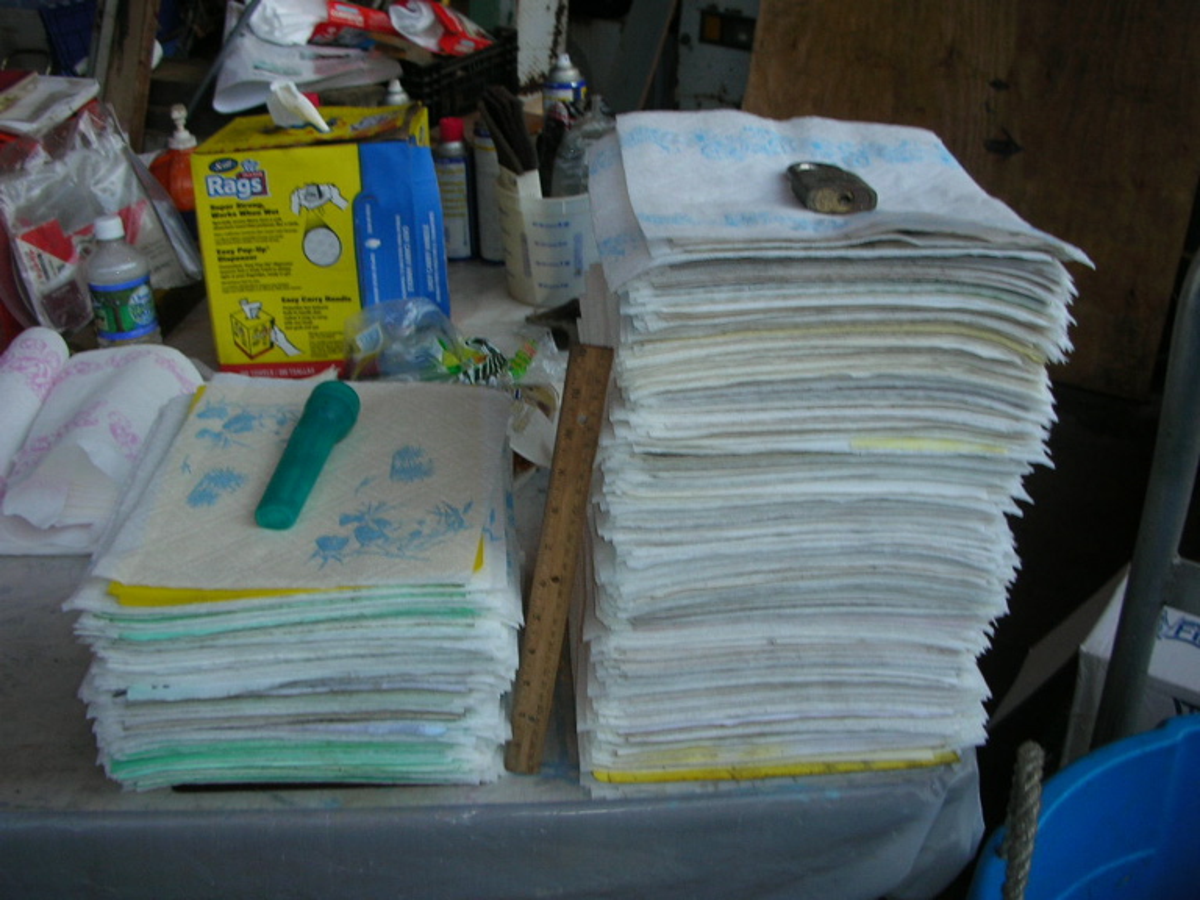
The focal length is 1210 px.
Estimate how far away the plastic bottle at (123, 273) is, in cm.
148.8
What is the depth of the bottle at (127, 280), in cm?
148.8
